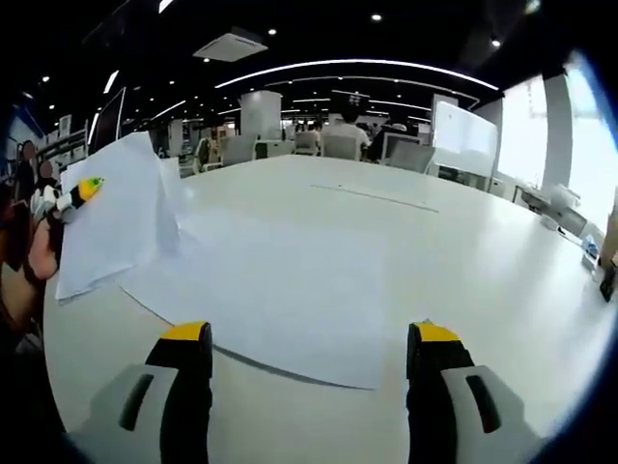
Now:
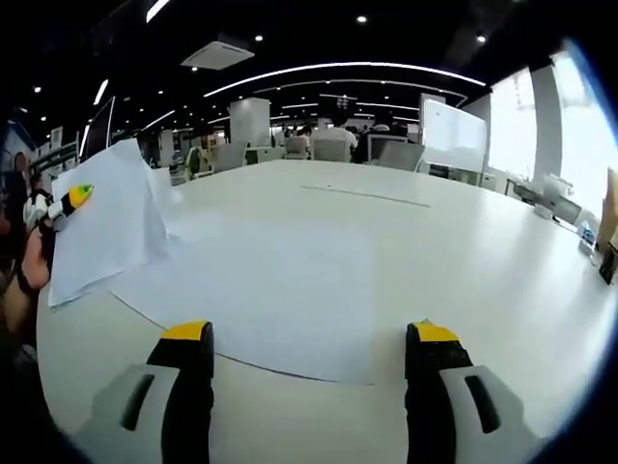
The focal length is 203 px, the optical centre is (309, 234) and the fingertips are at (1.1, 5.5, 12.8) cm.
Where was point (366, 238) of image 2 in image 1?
[375, 242]
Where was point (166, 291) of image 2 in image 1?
[177, 288]
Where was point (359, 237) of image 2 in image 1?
[369, 241]
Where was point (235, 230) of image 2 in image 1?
[247, 229]
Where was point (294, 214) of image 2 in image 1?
[306, 214]
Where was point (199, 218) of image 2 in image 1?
[210, 215]
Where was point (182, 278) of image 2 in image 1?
[194, 276]
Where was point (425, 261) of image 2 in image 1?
[431, 267]
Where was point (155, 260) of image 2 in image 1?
[166, 256]
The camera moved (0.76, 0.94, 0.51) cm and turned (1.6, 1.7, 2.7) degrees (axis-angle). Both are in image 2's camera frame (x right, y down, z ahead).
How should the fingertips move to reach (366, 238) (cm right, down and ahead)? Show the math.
In image 1: (375, 242)
Lens distortion: small
Without the rotation = (375, 242) rotated by (-1.6, -1.7, -2.7) degrees = (369, 245)
Shift in y = 245 − 238 = 7 px, too small to triangulate
Depth ≈ 24.1 cm
Right of the camera ≈ 7.0 cm
Down from the camera ≈ 0.5 cm
Offset = (right, down, depth) − fingertips = (7.0, 0.5, 24.1) − (1.1, 5.5, 12.8) = (5.9, -5.0, 11.3) cm
If I closed now, would that point be between the fingertips? no
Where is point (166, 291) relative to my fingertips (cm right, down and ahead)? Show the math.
In image 1: (177, 288)
Lens distortion: too large to triangulate
Depth ≈ 14.4 cm
Right of the camera ≈ -12.8 cm
Down from the camera ≈ 5.1 cm
Offset = (right, down, depth) − fingertips = (-12.8, 5.1, 14.4) − (1.1, 5.5, 12.8) = (-13.9, -0.4, 1.6) cm
If I closed now, would that point be between the fingertips? no
